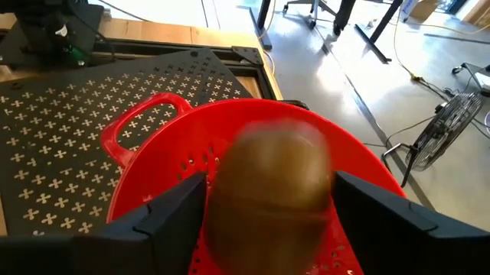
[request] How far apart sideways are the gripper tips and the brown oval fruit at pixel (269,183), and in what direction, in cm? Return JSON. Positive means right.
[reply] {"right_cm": -0.4}
